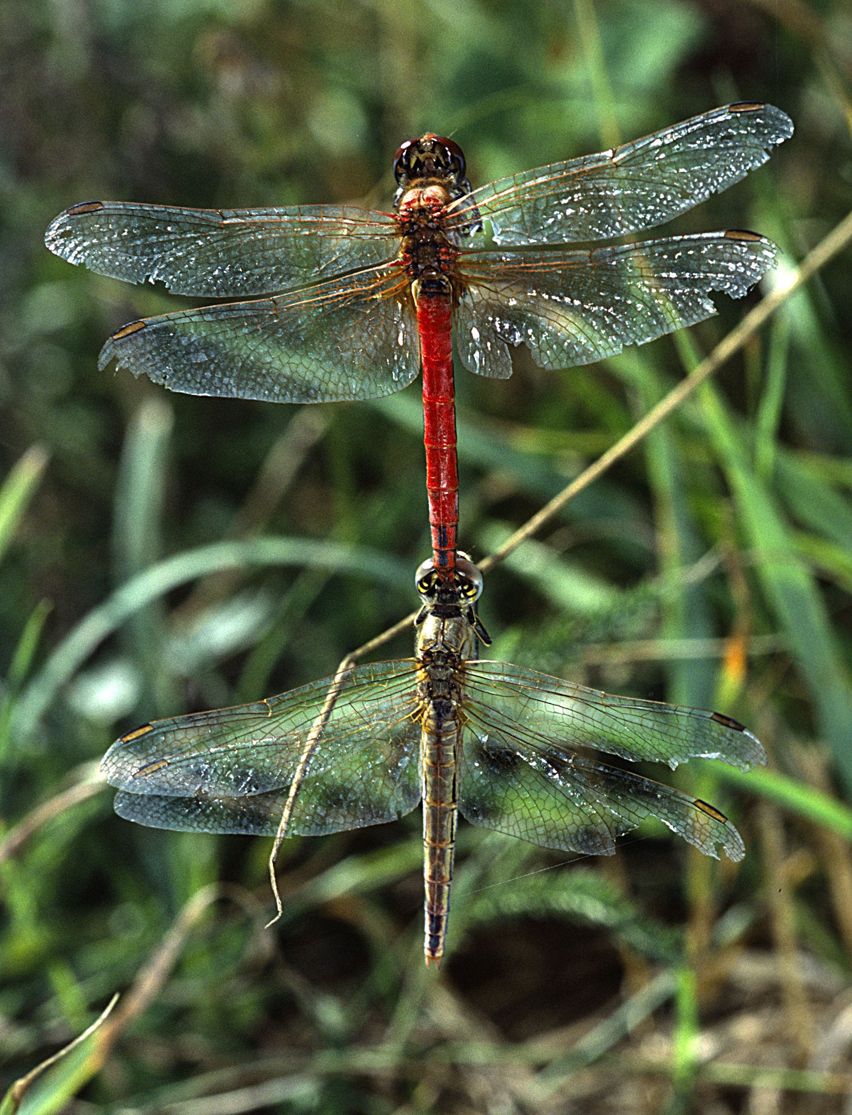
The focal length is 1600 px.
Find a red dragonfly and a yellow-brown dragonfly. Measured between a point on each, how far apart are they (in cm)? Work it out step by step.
Red dragonfly: at (430, 275), depth ~ 13.8 cm
Yellow-brown dragonfly: at (431, 755), depth ~ 14.2 cm
Difference in the image plane ~ 4.2 cm
Depth difference = 14.2 - 13.8 = 0.4 cm
Straight-line distance = sqrt(difference in the image plane**2 + depth difference**2) = sqrt(4.2**2 + 0.4**2) = 4.2 cm
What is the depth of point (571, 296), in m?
0.14
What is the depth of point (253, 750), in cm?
14.0
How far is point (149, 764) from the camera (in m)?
0.14
